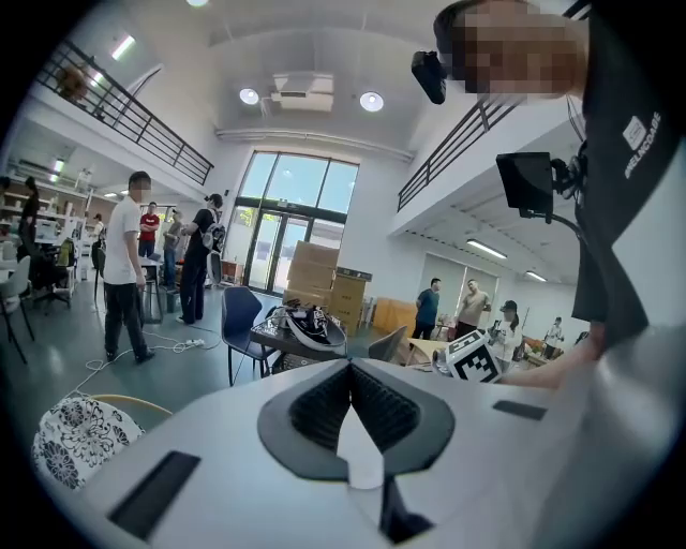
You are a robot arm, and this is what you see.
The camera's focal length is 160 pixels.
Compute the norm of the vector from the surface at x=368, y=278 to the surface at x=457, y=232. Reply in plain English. Measured point to point, the surface at x=368, y=278 and the surface at x=457, y=232 are 7 ft apart.
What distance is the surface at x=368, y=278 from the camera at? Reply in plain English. Along the camera's viewing axis, the surface at x=368, y=278 is 9 ft out.
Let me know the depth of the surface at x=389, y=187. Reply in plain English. Seen from the camera, the surface at x=389, y=187 lies at a depth of 13 ft.
